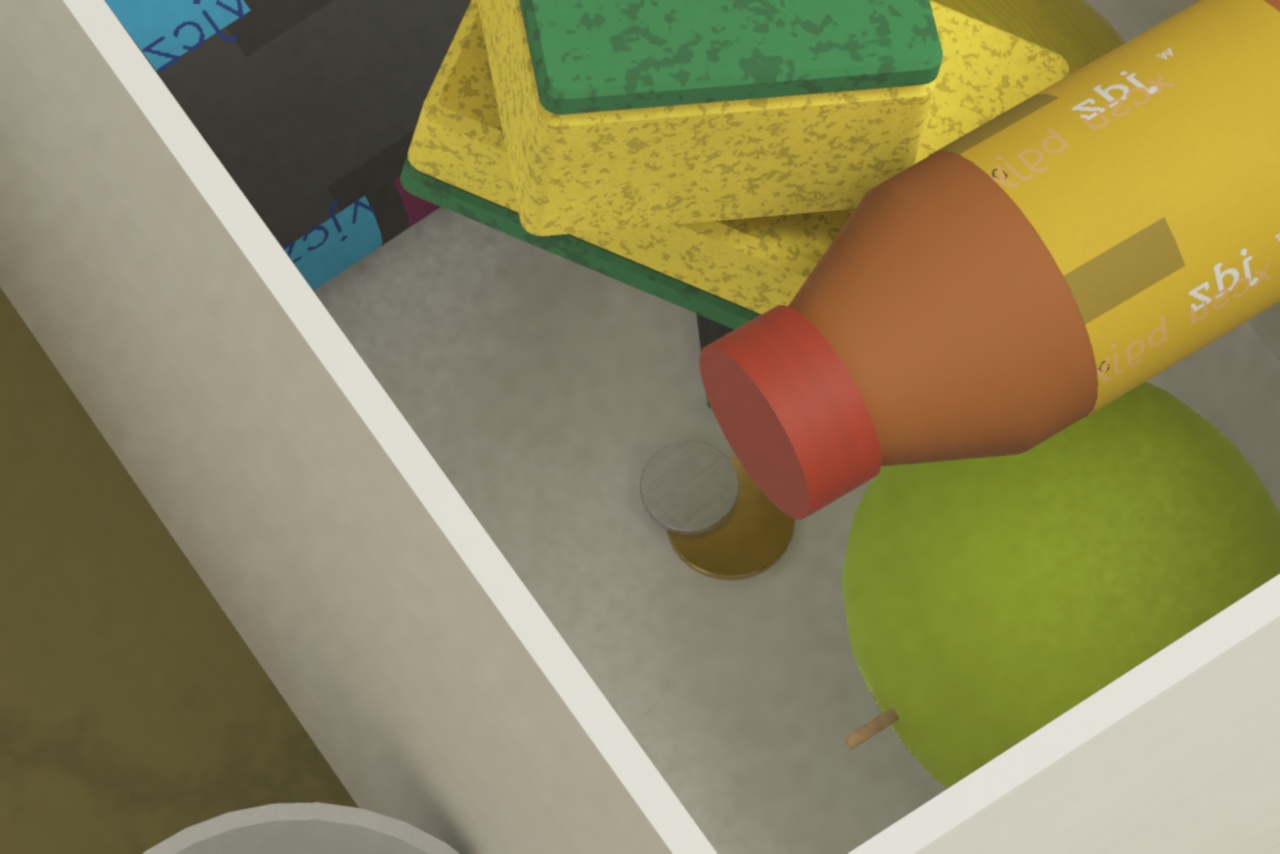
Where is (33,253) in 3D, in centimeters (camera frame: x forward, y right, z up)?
(87.1, -11.0, 3.2)

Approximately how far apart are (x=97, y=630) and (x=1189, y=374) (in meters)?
0.214

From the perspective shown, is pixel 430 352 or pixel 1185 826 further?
pixel 430 352

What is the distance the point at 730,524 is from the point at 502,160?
163 millimetres

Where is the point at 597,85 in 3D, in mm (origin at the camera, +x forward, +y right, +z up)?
(713, -6, 51)

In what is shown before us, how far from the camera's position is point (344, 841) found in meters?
0.806

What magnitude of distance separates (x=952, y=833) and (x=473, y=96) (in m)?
0.165

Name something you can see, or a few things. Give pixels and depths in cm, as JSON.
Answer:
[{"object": "coin", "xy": [689, 487], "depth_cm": 90.7}]

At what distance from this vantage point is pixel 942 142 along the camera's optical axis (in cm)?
77.4

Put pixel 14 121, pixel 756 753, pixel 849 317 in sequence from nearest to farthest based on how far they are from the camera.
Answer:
1. pixel 849 317
2. pixel 14 121
3. pixel 756 753

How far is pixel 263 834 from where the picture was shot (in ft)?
2.634

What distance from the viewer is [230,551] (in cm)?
85.6

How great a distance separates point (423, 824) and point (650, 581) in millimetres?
91

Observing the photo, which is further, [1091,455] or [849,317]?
[1091,455]

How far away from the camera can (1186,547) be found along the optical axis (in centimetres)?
81.9

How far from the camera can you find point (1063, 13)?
0.824 metres

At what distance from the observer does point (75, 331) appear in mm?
877

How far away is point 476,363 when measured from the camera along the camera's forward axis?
922 mm
